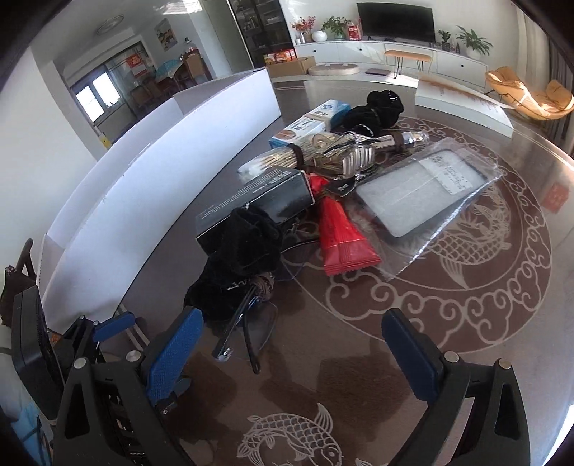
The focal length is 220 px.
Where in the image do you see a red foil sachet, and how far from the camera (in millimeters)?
(341, 237), 158 millimeters

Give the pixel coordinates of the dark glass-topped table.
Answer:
(466, 323)

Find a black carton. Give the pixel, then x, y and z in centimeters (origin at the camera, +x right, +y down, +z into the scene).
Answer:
(258,201), at (-2.5, -3.3, 16.9)

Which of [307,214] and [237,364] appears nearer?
[237,364]

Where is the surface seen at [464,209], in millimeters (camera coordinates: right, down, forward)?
(175, -34, 169)

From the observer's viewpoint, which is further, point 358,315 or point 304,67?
point 304,67

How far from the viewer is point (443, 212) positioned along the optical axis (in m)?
0.16

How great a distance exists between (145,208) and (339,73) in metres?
2.63

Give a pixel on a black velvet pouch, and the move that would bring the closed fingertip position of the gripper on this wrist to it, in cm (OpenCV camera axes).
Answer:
[240, 258], offset (-3.5, -2.7, 1.5)

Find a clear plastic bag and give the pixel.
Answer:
(427, 201)

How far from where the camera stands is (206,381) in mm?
142

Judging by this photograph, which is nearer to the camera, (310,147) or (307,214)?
(307,214)

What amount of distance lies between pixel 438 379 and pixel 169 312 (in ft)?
0.72

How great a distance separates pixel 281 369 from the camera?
0.457ft

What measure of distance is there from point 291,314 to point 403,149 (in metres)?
0.23

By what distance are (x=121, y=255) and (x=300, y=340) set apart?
8.34 inches

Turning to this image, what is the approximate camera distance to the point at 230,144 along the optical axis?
0.929 feet

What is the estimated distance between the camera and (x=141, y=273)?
0.738 feet

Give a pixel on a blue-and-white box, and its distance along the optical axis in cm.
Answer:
(312, 122), 26.9 cm

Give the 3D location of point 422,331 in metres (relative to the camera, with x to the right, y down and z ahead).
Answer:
(0.094, 0.062, 0.128)

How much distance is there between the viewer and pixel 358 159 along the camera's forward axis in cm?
20.4

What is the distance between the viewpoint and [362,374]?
0.408ft

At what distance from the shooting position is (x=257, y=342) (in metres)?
0.15
